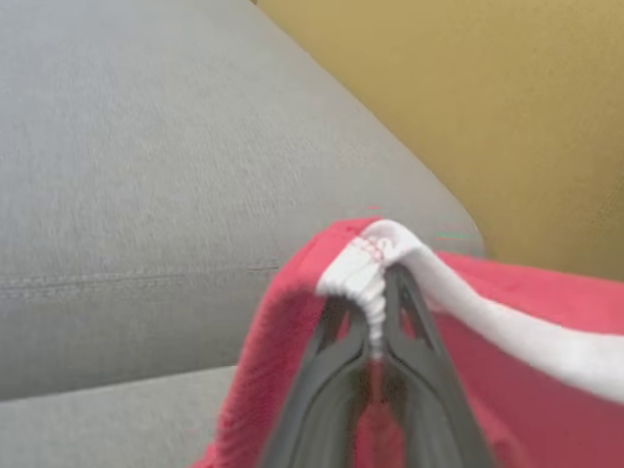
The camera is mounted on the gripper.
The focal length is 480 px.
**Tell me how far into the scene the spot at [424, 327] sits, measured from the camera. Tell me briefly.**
Around 84 mm.

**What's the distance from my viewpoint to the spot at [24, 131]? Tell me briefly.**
I'd say 410 mm.

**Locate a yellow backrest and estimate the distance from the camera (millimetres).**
[530, 61], 515 mm

